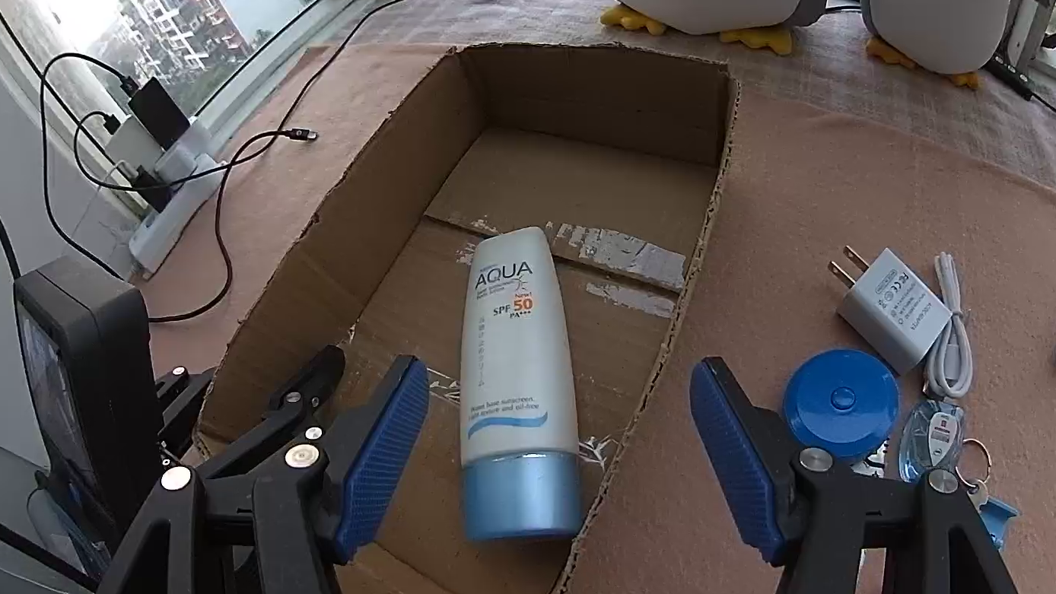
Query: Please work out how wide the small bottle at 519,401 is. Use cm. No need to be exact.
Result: 4cm
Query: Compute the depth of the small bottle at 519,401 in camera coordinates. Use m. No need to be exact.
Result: 0.16m
